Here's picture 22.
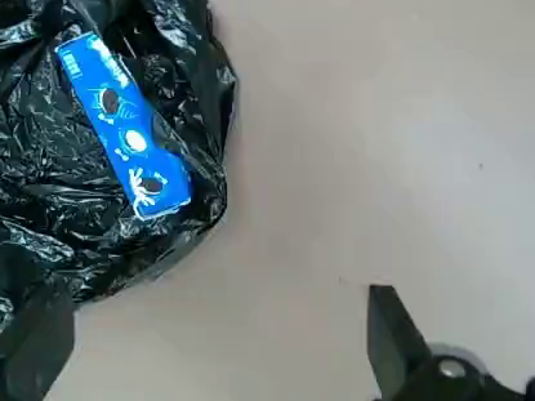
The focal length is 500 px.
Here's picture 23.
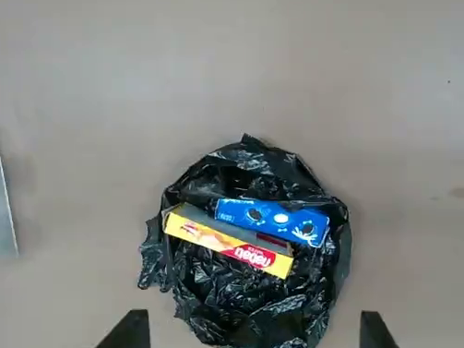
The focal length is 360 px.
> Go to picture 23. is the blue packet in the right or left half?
right
